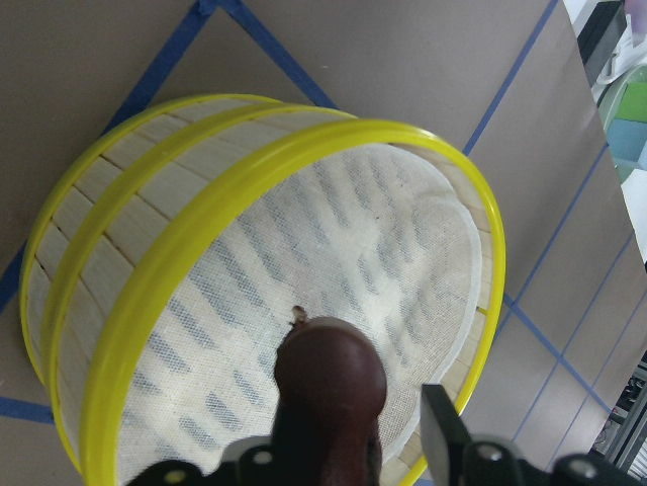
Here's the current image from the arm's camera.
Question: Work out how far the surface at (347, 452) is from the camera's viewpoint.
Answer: Around 5.2 in.

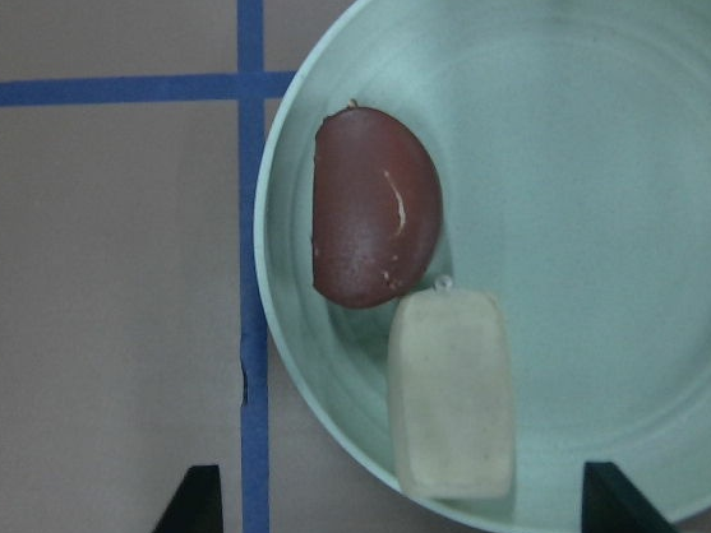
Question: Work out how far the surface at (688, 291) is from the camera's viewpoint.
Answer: Around 8.2 in.

